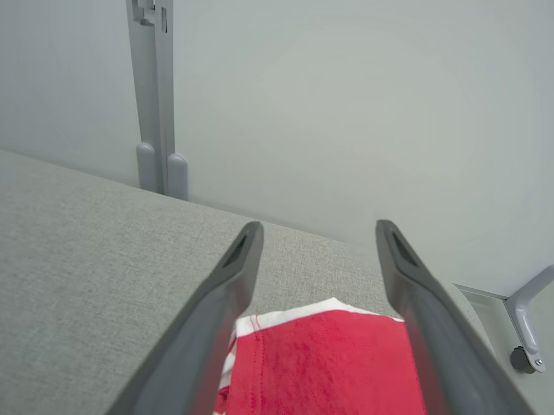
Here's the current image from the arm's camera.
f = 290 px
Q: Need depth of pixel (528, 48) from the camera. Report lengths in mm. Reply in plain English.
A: 383 millimetres or so.
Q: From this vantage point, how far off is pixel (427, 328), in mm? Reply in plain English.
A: Its depth is about 63 millimetres.
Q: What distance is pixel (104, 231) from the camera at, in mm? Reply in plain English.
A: Close to 293 millimetres.
